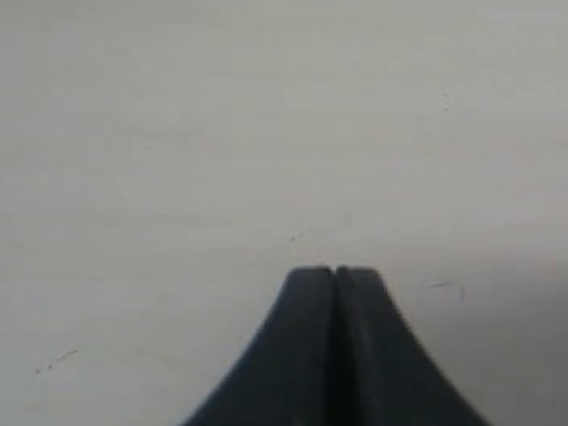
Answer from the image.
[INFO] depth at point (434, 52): 51.3 centimetres
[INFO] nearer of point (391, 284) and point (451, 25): Point (391, 284)
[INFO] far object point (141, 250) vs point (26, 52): Point (26, 52)
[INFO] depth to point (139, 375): 33.1 centimetres
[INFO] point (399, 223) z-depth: 39.2 centimetres
